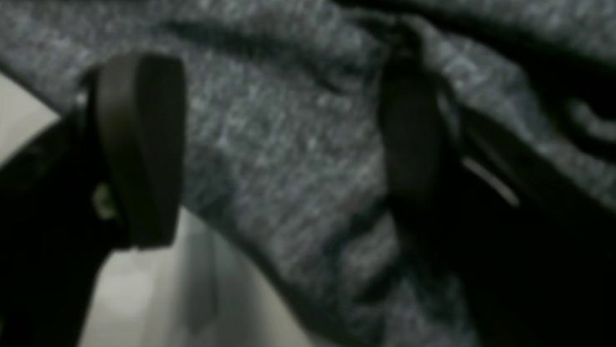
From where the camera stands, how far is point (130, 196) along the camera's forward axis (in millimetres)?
82

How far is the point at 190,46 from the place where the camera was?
0.120 meters

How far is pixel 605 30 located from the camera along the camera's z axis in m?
0.099

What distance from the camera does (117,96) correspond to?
7.3cm

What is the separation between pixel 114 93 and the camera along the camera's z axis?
0.240 feet

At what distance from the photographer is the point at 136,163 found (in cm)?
7.8
